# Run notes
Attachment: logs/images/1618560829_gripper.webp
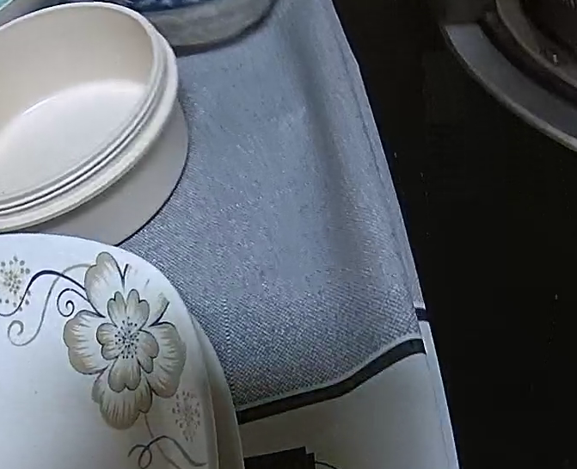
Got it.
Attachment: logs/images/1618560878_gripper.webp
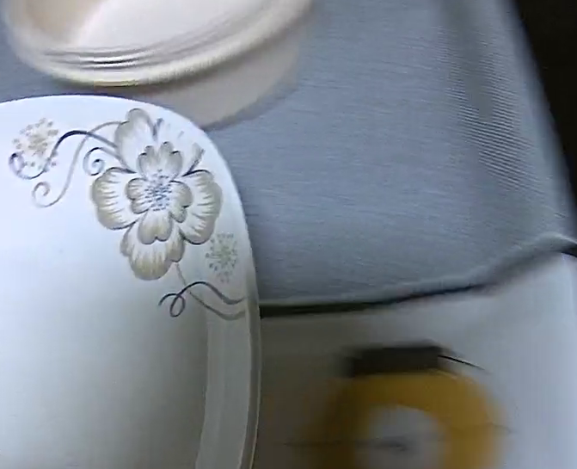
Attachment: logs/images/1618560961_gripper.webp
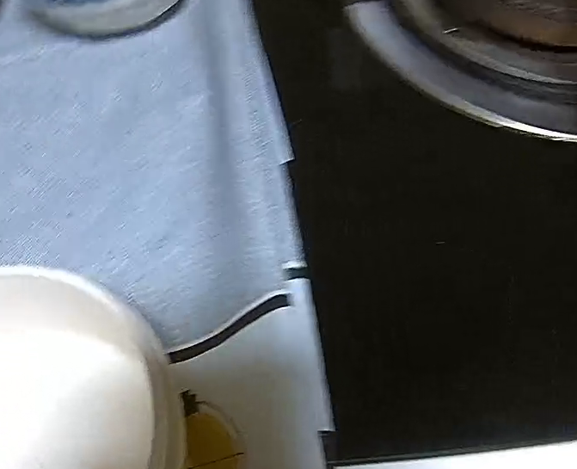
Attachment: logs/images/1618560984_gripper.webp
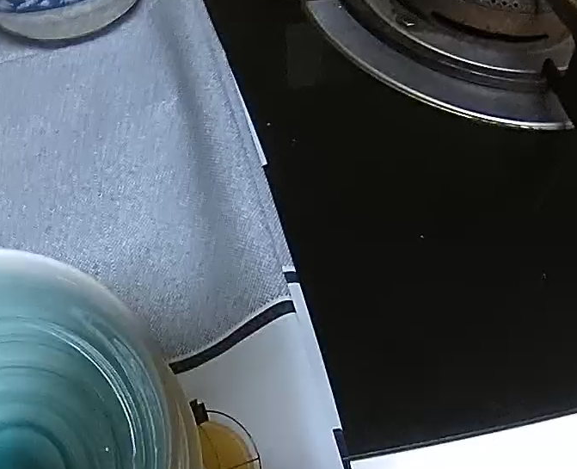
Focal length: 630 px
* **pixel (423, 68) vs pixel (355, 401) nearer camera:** Pixel (355, 401).
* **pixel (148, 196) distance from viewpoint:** 27.8 cm.
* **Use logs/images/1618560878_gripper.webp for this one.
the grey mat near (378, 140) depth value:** 23.1 cm.
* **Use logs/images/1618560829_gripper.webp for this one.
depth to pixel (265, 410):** 20.8 cm.
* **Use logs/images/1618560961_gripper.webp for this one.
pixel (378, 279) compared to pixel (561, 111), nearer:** Pixel (378, 279).
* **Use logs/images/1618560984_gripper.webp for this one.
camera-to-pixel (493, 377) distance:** 24.3 cm.
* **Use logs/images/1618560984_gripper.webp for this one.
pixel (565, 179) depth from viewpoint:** 29.1 cm.
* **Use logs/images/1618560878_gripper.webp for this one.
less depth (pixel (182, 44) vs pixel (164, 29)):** Pixel (182, 44).
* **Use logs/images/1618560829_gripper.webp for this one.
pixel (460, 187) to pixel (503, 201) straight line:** 1.9 cm.
